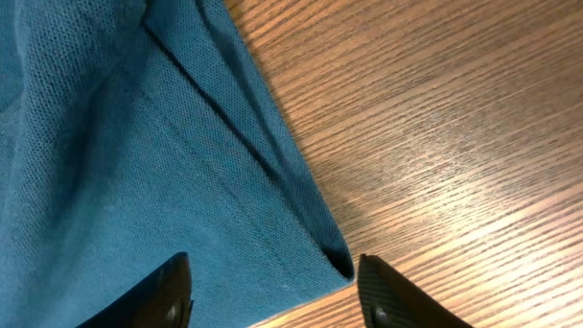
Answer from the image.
**Question:** How far forward must the end effector still travel before its fingertips come level with the blue fabric at (143, 168) in cm?
**Answer:** approx. 4.8 cm

**Question:** How much should the hand move in the plane perpendicular to the gripper's axis to point right at the blue fabric at (143, 168) in cm?
**Answer:** 6.1 cm left / 0.9 cm up

